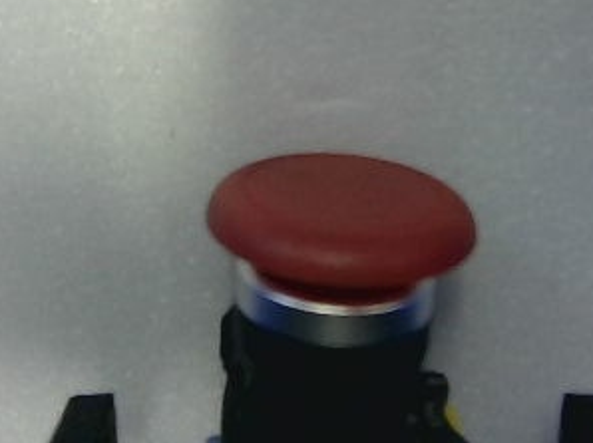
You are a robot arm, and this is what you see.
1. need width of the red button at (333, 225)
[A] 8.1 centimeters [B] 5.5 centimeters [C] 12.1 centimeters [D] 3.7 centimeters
[D]
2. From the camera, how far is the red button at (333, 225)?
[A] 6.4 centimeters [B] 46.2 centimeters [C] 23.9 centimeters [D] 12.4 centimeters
[D]
